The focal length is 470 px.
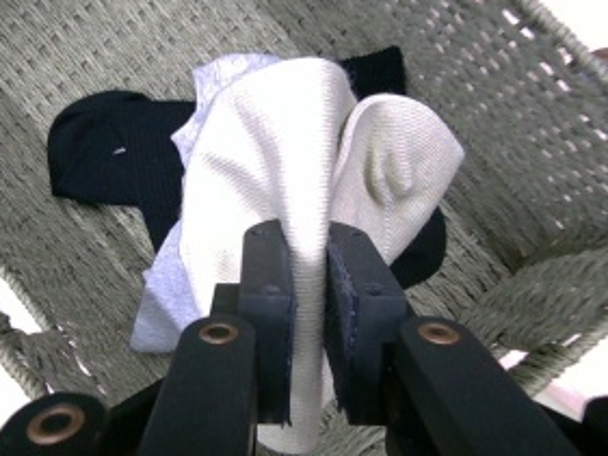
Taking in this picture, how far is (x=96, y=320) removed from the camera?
27.9 centimetres

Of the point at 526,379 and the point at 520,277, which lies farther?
the point at 520,277

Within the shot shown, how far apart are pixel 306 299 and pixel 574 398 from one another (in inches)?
11.07

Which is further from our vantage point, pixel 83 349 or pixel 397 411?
pixel 83 349

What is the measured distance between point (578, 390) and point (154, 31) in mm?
356

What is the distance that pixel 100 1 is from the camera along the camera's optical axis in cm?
30.5

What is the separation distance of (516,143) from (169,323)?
8.67 inches

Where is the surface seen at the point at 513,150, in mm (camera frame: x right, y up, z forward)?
(116, 43, 274)

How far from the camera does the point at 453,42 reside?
24.8 cm

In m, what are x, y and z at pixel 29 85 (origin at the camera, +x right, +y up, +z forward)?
(-0.185, 0.096, 0.300)

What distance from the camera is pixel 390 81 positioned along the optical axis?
0.987ft

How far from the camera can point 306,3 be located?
12.20 inches

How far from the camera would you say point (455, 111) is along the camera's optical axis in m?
0.295

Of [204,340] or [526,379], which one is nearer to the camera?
[204,340]

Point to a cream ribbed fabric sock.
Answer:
[280,156]

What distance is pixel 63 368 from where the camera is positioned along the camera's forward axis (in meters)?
0.207

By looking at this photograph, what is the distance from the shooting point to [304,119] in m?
0.098

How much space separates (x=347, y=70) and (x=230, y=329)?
255 millimetres
